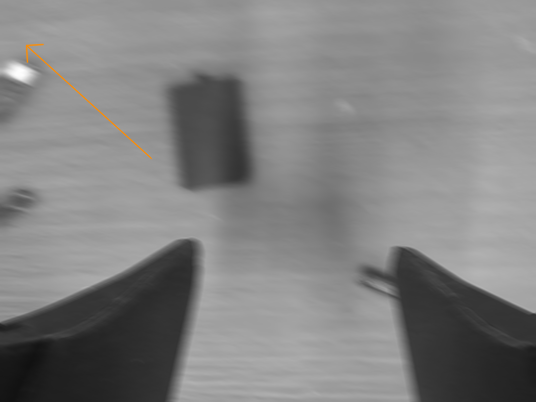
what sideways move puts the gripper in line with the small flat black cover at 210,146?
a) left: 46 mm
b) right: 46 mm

a) left: 46 mm

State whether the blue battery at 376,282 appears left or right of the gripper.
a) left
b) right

b) right

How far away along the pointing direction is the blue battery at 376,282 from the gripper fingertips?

29 mm

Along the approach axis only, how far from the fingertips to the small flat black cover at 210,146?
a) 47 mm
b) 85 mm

b) 85 mm

